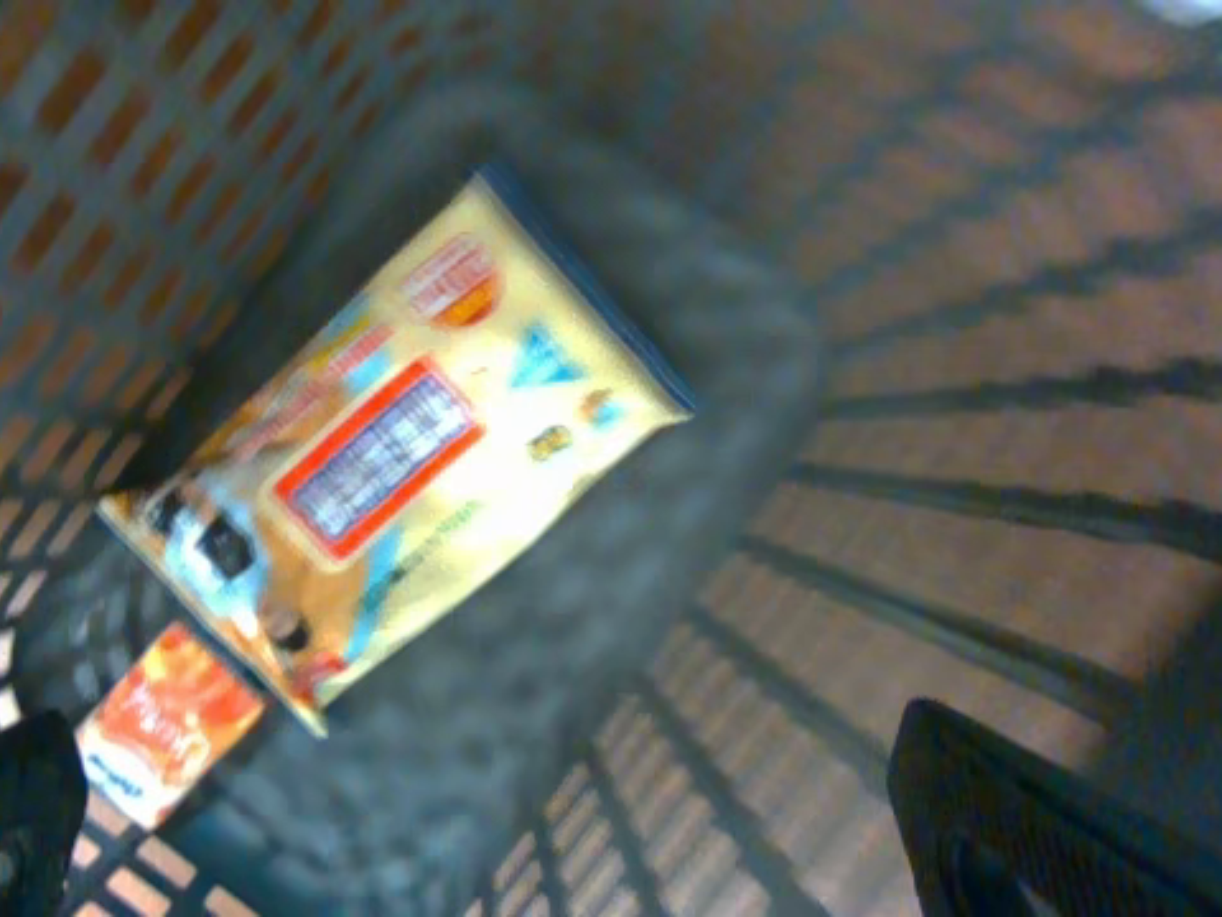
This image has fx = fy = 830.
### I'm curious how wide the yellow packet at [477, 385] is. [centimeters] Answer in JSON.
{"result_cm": 12.1}

